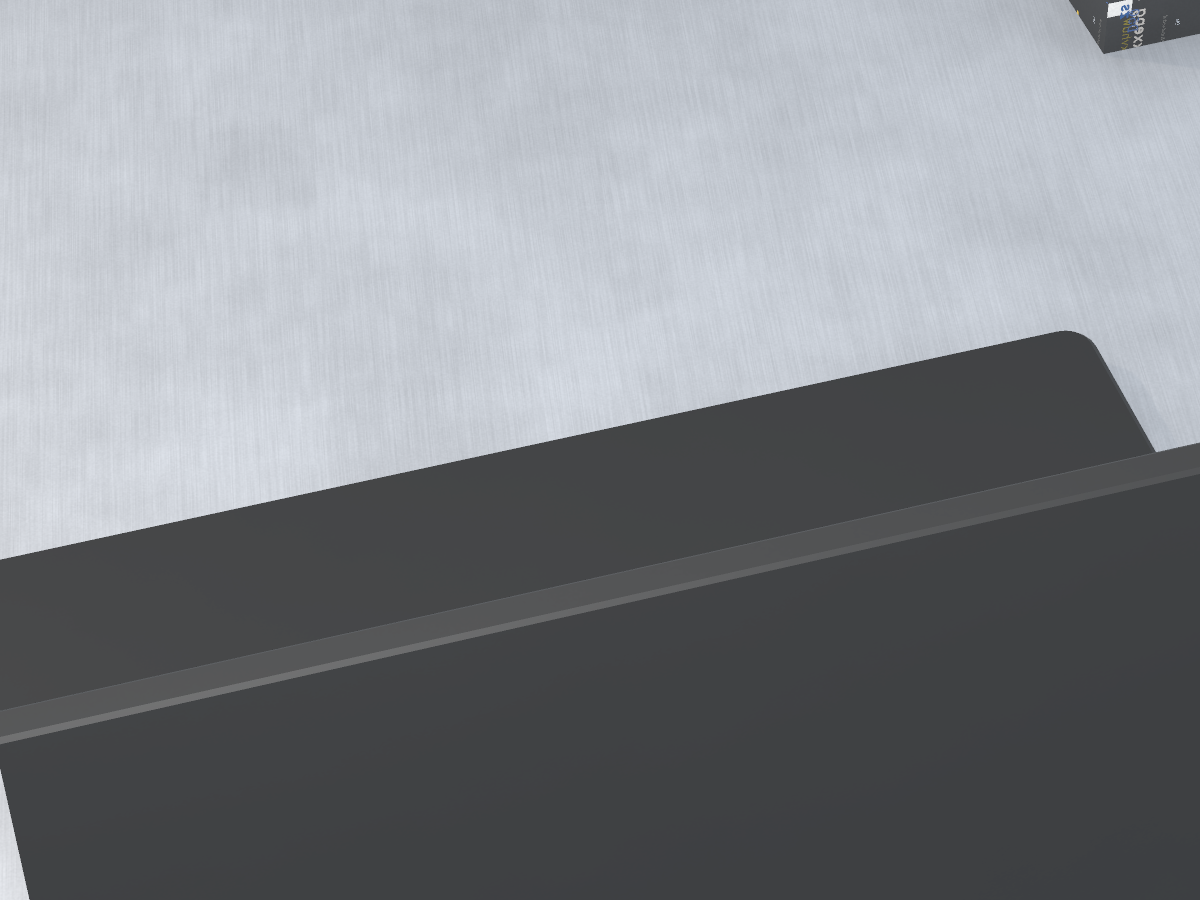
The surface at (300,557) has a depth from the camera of 100.3 centimeters.
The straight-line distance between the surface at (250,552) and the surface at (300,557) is 1.5 centimeters.
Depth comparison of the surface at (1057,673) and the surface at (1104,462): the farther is the surface at (1104,462).
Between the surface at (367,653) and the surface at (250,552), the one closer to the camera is the surface at (367,653).
